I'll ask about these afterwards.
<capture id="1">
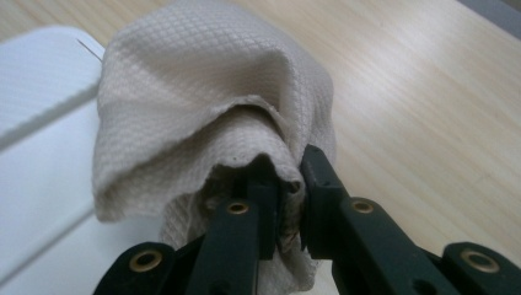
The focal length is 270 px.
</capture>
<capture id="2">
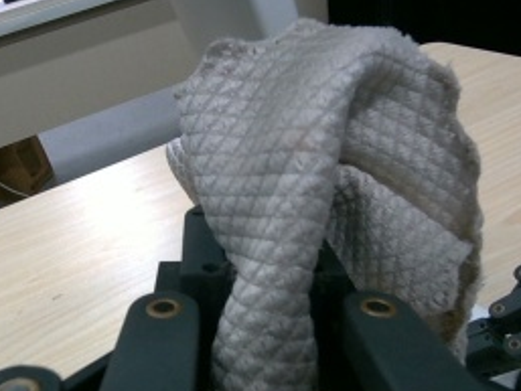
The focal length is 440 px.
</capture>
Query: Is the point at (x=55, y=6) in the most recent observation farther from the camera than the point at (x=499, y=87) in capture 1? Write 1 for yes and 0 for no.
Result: 1
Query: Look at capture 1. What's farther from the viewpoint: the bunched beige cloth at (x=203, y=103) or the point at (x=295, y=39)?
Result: The point at (x=295, y=39).
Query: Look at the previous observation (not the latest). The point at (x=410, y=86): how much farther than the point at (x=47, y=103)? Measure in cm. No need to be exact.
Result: 8cm.
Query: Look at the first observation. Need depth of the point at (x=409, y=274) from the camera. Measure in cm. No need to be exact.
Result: 5cm.
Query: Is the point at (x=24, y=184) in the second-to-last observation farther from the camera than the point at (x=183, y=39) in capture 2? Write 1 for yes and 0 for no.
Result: 0
